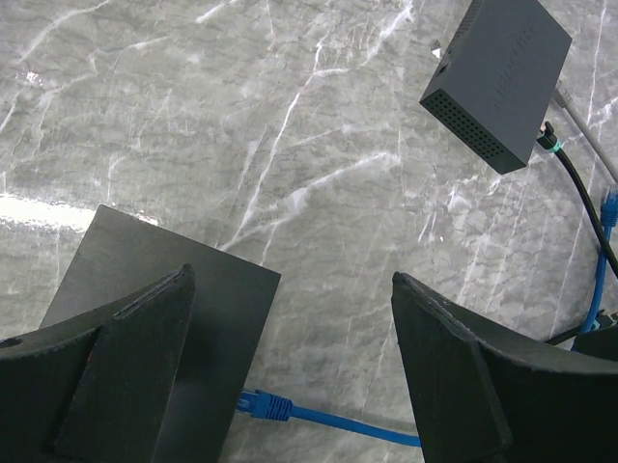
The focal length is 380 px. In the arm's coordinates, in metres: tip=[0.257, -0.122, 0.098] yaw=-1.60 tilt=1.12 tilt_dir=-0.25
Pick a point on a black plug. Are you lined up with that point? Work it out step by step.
Black plug: pixel (549, 142)
Where the gripper would land if lowered vertically: (250, 285)
Offset right in the picture ≈ 0.266 m
Offset up in the picture ≈ 0.135 m
Picture right, in the arm's axes = (cos(yaw), sin(yaw)) = (cos(-1.60), sin(-1.60)) = (-0.029, -1.000)
Picture up, in the arm's axes = (-sin(yaw), cos(yaw)) = (1.000, -0.029)
Move = offset right × picture right + offset up × picture up = 0.266 × (-0.029, -1.000) + 0.135 × (1.000, -0.029) = (0.127, -0.270) m
Goal = tip + move = (0.257, -0.122) + (0.127, -0.270) = (0.384, -0.392) m
Length of the move = √(0.127² + (-0.270)²) = 0.298 m
Lined up (within 0.02 m)? 0.298 ≥ 0.02, so no
